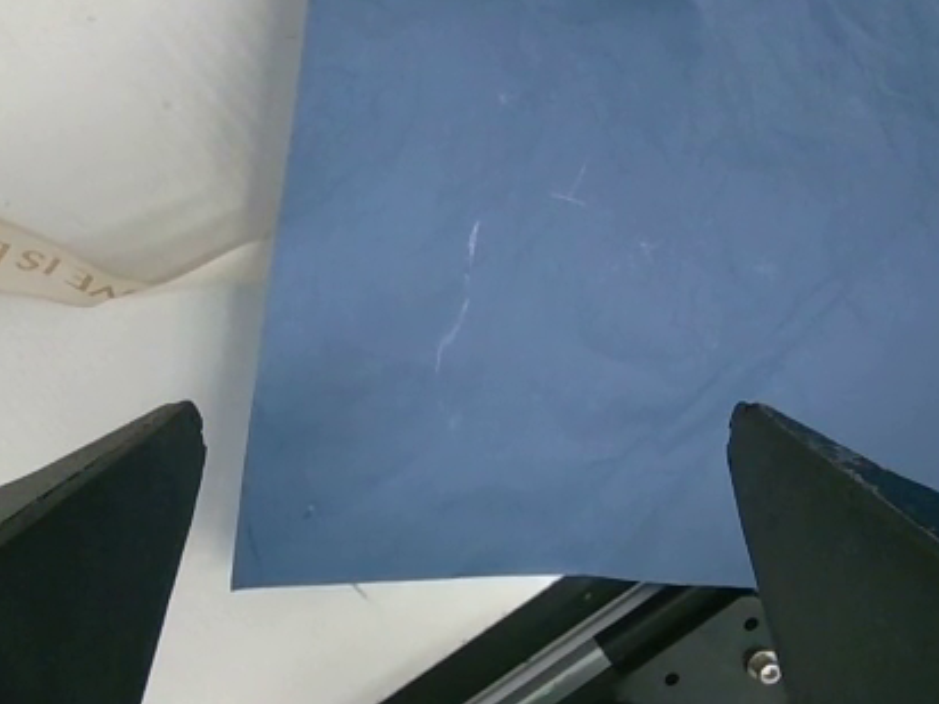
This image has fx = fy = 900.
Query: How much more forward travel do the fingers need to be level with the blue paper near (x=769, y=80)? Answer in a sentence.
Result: The forward offset of the blue paper near (x=769, y=80) from the gripper's fingertips along the approach axis is 17.8 cm.
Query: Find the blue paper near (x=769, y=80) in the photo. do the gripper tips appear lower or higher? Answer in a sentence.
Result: In the photo, the gripper tips appear lower than the blue paper near (x=769, y=80).
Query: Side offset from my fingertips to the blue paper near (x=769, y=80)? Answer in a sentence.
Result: Laterally, the blue paper near (x=769, y=80) lies away from the gripper tips by 10.4 cm right.
